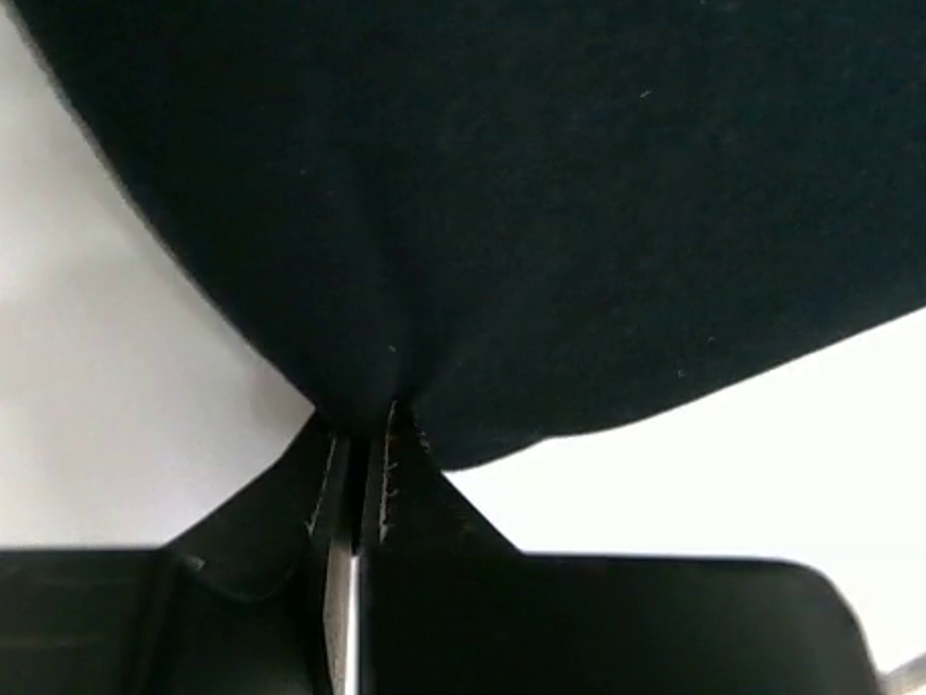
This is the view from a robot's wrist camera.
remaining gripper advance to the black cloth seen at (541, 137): 2.8 centimetres
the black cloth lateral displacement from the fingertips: 2.9 centimetres to the right
